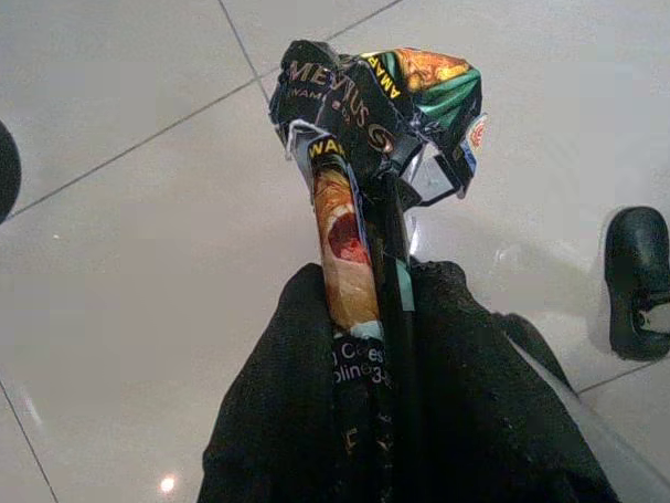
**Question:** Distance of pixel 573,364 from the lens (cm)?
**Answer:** 56.5 cm

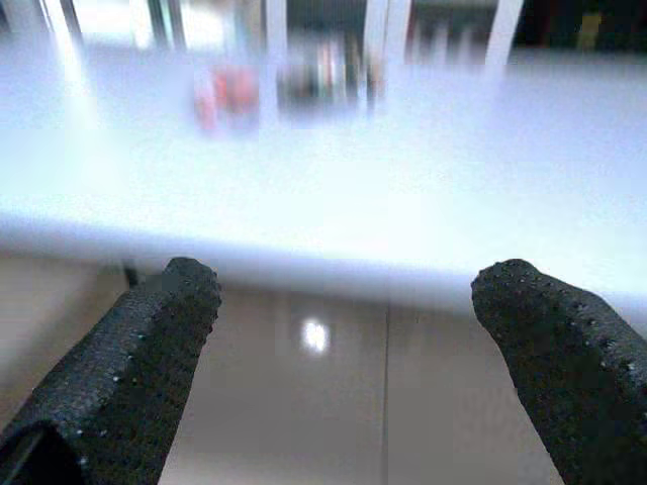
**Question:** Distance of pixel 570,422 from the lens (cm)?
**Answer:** 7.0 cm

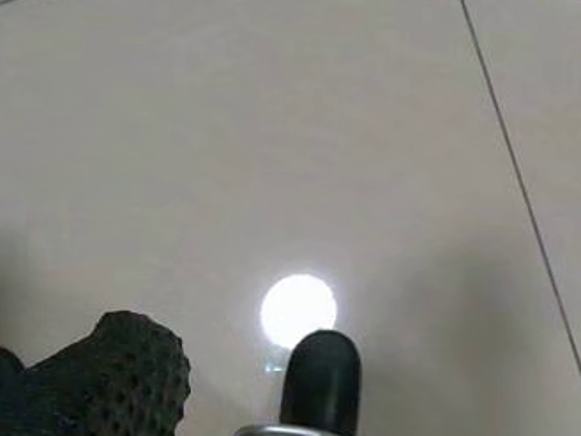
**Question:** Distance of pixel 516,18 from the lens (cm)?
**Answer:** 60.9 cm

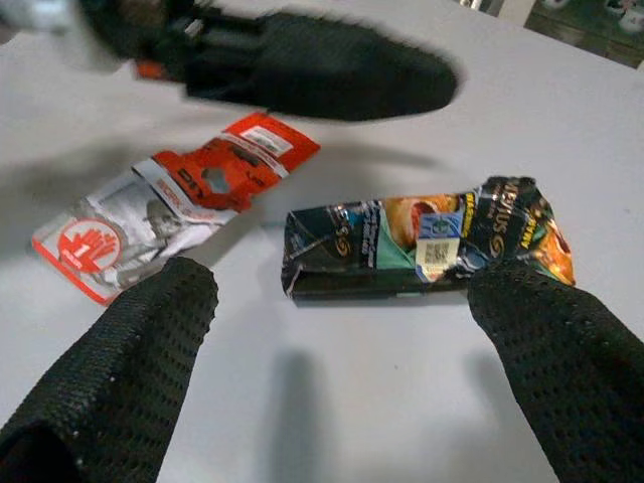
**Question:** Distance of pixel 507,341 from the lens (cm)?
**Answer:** 8.7 cm

